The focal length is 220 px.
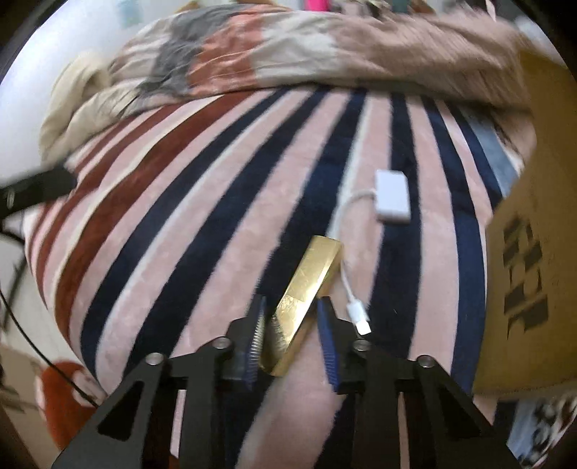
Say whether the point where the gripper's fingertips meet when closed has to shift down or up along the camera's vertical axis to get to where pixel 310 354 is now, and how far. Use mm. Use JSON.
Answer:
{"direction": "down", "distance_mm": 25}

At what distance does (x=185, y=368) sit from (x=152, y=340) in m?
0.085

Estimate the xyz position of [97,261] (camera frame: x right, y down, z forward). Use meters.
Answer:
(-0.190, 0.015, 0.161)

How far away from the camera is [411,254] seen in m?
0.144

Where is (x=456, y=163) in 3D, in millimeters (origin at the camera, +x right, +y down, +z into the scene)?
(204, -100, 198)

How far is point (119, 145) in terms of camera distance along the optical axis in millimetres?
298

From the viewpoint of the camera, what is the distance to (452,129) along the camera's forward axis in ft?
0.812

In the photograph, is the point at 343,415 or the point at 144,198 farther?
the point at 144,198

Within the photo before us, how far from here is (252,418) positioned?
9.7cm

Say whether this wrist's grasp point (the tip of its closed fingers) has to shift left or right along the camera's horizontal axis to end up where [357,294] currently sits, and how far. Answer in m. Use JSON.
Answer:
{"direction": "right", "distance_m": 0.043}

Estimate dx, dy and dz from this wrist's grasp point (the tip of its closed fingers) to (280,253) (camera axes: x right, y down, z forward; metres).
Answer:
(-0.006, -0.032, 0.026)

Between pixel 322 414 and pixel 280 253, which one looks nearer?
pixel 322 414

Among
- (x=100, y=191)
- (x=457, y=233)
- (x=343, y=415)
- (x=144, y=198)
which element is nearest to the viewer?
(x=343, y=415)

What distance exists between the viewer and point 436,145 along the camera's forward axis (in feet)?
0.715

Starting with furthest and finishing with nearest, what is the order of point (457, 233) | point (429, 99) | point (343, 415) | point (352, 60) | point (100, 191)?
point (429, 99), point (352, 60), point (100, 191), point (457, 233), point (343, 415)

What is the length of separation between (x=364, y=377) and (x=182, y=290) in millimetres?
130

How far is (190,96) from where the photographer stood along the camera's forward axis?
0.368 metres

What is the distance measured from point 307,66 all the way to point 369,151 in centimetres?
24.1

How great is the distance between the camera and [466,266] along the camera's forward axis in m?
0.132

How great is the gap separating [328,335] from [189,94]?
51.6 cm

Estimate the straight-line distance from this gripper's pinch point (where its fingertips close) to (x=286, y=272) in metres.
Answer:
0.026

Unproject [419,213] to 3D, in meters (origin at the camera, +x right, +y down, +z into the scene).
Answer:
(0.111, -0.027, 0.163)

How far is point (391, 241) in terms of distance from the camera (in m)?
0.152

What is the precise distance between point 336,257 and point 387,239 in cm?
4.8

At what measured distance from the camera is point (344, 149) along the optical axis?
0.215 meters
